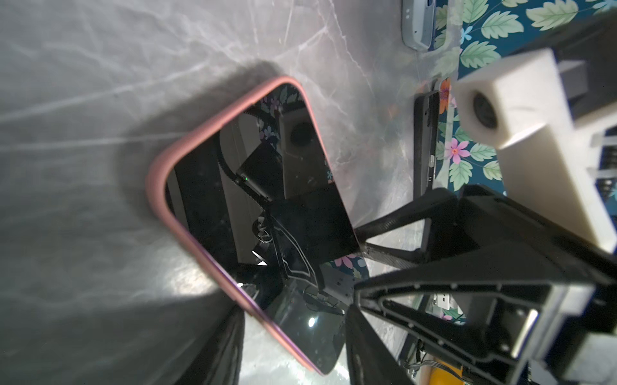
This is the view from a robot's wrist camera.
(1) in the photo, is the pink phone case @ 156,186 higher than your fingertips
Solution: Yes.
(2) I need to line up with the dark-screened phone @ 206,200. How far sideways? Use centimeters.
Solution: 3.1 cm left, approximately.
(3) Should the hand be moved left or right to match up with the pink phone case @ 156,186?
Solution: Confirmed: left.
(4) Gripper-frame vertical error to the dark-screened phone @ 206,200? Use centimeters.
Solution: The gripper should go 5.2 cm up.
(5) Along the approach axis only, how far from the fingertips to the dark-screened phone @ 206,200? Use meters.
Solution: About 0.006 m along the axis.
